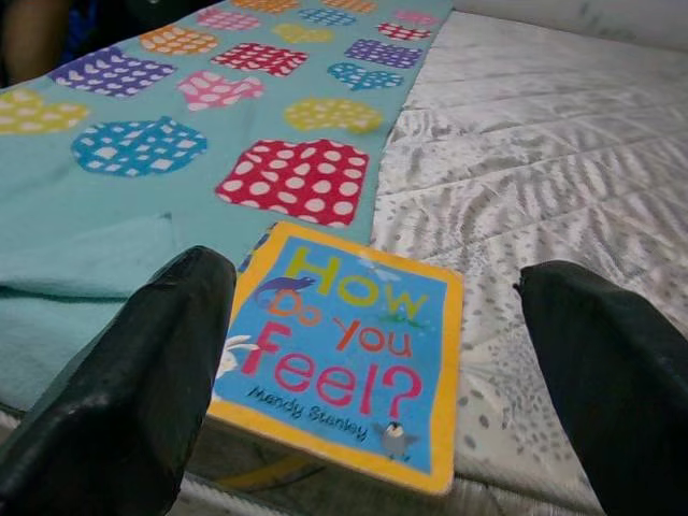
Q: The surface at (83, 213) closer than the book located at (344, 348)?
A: no
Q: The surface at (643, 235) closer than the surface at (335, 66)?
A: yes
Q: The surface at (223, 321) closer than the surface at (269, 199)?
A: yes
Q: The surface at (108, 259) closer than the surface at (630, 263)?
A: yes
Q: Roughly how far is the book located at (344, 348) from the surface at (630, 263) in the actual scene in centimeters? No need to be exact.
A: The actual distance between the book located at (344, 348) and the surface at (630, 263) is close to 30 centimeters.
